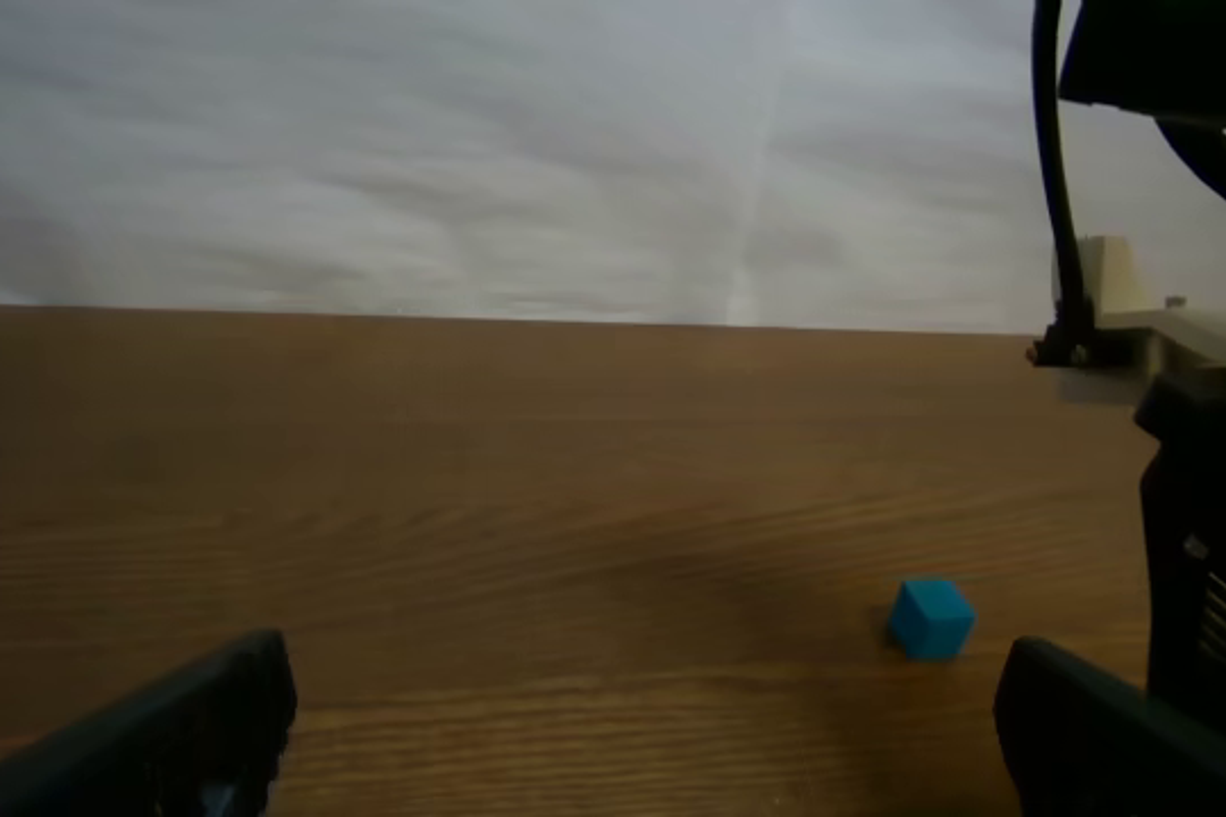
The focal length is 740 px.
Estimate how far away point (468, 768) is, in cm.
27.3
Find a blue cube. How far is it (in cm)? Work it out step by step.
Location: (931, 620)
Endpoints: (888, 620), (972, 620)
Apparent size = 972 - 888 = 84 px
True size ≈ 3.8 cm
Depth = focal length * true size / apparent size = 740 * 3.8 / 84 = 33.5 cm
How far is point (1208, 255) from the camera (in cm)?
76.4
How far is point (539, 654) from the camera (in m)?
0.32
